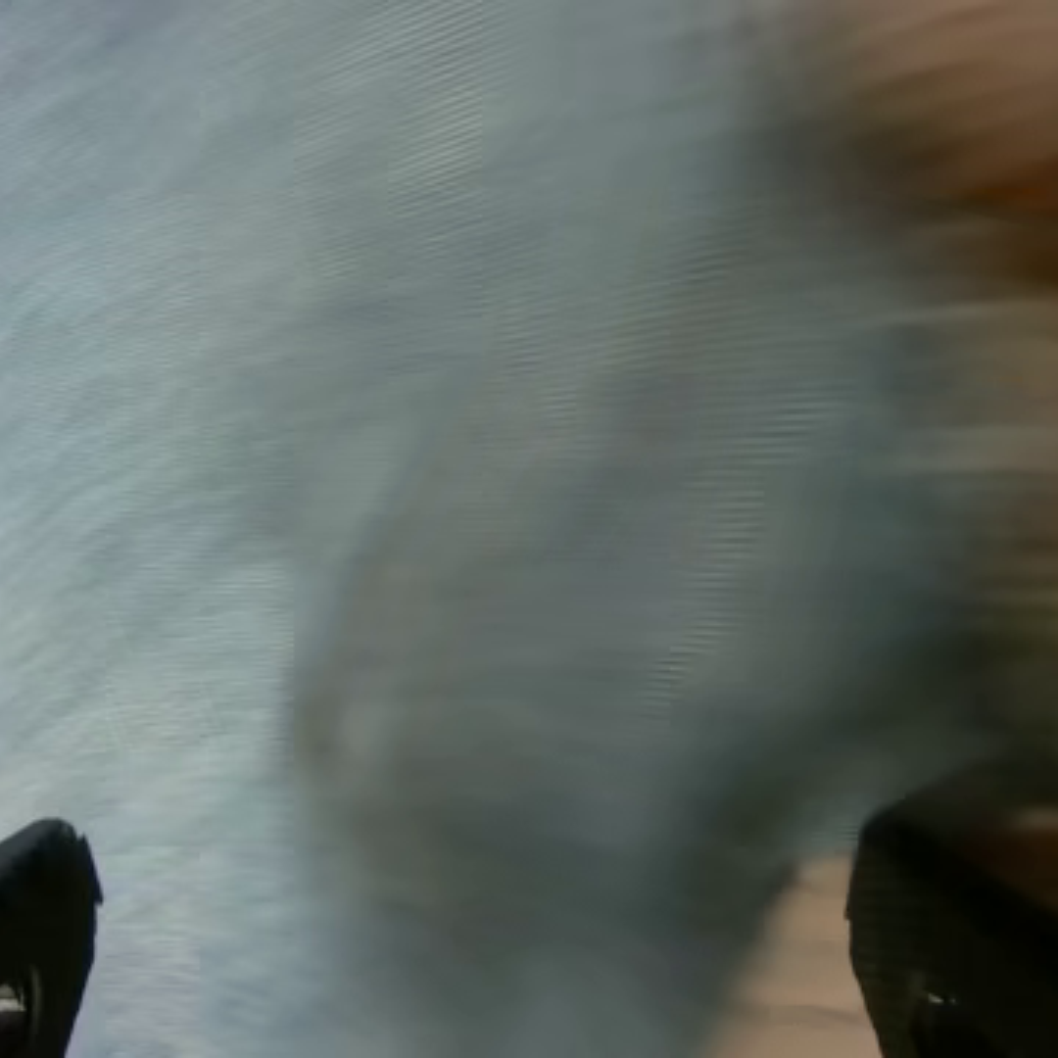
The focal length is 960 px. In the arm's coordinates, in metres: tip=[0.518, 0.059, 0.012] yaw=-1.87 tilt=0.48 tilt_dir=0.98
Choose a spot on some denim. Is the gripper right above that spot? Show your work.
Denim: at (301, 512)
Spot straight below the gripper: (553, 773)
Error right in the picture ≈ -0.036 m
Error up in the picture ≈ 0.028 m
Picture right, in the arm's axes = (cos(yaw), sin(yaw)) = (cos(-1.87), sin(-1.87)) = (-0.295, -0.956)
Picture up, in the arm's axes = (-sin(yaw), cos(yaw)) = (0.956, -0.295)
Move = error right * picture right + error up * picture up = -0.036 * (-0.295, -0.956) + 0.028 * (0.956, -0.295) = (0.037, 0.026) m
Goal = tip + move = (0.518, 0.059) + (0.037, 0.026) = (0.555, 0.085) m
Length of the move = sqrt(0.037^2 + 0.026^2) = 0.045 m
Lined up (within 0.02 m)? 0.045 >= 0.02, so no
